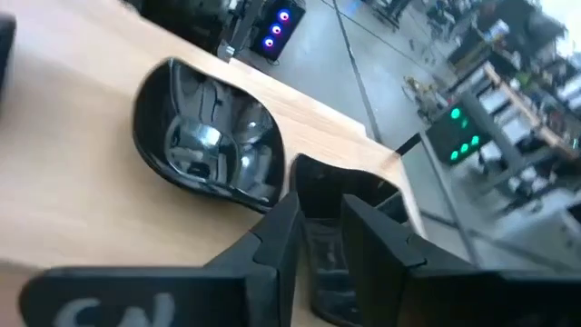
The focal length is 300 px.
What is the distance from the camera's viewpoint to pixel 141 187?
147mm

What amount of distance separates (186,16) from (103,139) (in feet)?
0.703

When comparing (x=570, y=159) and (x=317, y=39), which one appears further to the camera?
(x=317, y=39)

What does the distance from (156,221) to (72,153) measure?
0.051 m

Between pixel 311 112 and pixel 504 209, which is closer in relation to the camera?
pixel 311 112

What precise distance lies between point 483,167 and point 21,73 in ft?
11.429

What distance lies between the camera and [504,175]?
8.727 feet

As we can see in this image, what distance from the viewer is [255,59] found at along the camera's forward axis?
7.450 feet

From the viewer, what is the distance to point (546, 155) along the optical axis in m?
2.427

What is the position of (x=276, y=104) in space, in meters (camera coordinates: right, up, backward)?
(-0.011, 0.048, -0.253)

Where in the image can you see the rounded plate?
(209, 145)

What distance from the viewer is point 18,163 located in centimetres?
12.5

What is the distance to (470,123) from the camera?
107.36 inches

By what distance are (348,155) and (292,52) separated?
260.5 centimetres

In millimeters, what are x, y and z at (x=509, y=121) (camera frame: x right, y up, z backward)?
(2123, 385, -2812)

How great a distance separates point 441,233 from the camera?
2.110 meters

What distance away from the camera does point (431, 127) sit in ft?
10.199

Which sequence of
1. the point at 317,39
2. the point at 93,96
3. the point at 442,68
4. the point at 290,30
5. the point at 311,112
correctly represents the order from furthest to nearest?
the point at 442,68
the point at 317,39
the point at 290,30
the point at 311,112
the point at 93,96
